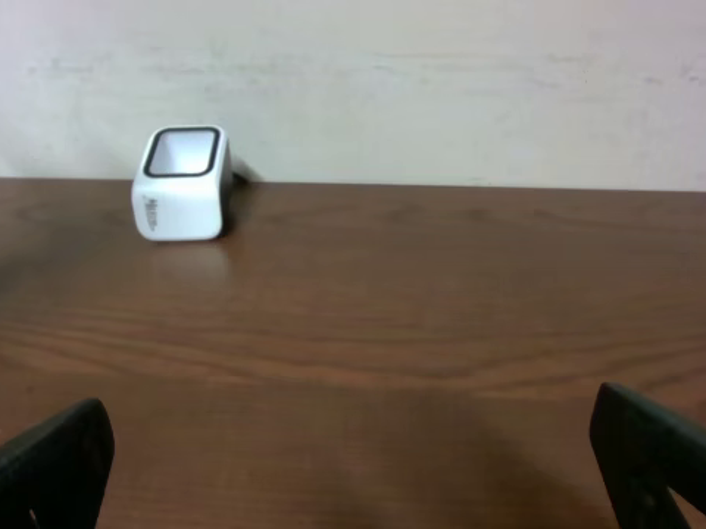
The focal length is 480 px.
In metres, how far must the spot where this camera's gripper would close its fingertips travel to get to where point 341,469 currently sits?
0.191

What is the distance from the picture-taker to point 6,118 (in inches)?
23.67

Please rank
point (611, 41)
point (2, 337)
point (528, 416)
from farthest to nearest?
point (611, 41) > point (2, 337) > point (528, 416)

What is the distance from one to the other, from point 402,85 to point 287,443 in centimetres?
41.5

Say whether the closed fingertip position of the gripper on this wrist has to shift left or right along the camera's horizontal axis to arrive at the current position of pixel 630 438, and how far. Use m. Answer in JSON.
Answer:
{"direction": "right", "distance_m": 0.051}

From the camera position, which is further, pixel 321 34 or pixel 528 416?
pixel 321 34

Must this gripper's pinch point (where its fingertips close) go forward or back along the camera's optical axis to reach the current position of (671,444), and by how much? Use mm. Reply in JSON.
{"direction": "back", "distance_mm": 21}

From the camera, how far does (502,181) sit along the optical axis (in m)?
0.593

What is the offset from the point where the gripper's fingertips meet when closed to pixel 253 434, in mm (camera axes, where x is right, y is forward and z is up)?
(-58, 194, -69)

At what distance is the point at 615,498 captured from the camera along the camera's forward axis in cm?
8.9

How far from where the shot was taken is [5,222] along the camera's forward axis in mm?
529

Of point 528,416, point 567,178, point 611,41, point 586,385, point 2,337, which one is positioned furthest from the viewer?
point 567,178

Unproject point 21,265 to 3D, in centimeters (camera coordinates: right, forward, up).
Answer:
(-32.2, 45.2, -0.1)

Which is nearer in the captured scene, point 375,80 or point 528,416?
point 528,416

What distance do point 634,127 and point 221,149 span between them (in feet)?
1.521

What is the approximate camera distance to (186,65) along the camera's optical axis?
549mm

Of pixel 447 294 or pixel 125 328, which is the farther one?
pixel 447 294

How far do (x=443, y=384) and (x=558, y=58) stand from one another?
0.394m

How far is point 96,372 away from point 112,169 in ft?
1.264

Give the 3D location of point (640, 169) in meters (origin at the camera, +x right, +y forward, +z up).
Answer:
(0.343, 0.574, 0.113)

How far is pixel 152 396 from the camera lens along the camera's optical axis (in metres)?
0.314

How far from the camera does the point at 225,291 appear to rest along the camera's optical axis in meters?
0.413

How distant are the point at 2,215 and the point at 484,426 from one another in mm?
573

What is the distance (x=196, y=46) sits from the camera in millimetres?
537

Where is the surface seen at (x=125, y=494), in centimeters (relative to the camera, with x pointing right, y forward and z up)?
(-12.3, 25.4, -12.5)

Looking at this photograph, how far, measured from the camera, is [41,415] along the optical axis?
11.77 inches

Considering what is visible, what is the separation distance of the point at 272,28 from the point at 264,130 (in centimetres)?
11.5
